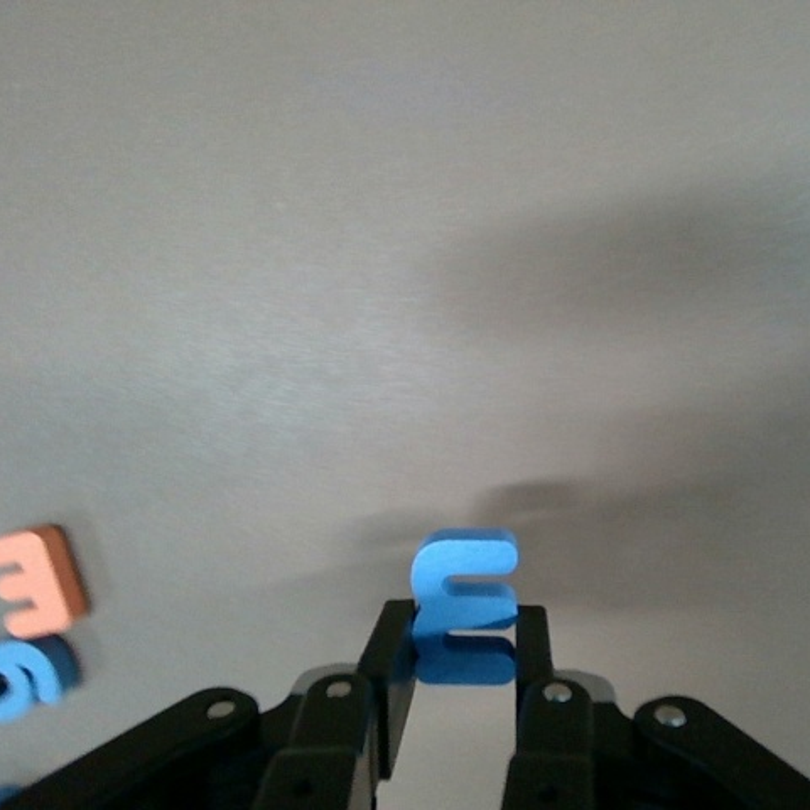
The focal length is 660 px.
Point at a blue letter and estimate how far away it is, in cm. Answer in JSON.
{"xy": [453, 552], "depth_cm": 14.5}
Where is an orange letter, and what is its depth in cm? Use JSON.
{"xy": [48, 583], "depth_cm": 20.1}
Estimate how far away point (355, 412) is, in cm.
19.5
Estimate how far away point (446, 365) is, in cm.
19.2
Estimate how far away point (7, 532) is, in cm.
20.6
